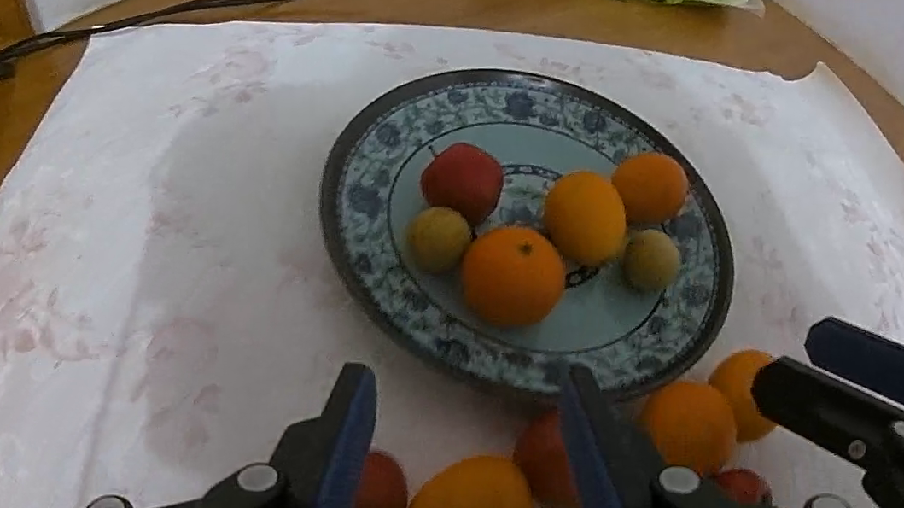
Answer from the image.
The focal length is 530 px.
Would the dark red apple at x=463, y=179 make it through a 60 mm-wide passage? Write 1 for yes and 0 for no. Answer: 1
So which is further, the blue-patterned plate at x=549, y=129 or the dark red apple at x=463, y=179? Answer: The blue-patterned plate.
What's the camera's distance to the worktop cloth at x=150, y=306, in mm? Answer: 169 mm.
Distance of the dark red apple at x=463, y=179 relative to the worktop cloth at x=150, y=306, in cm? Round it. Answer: 13 cm.
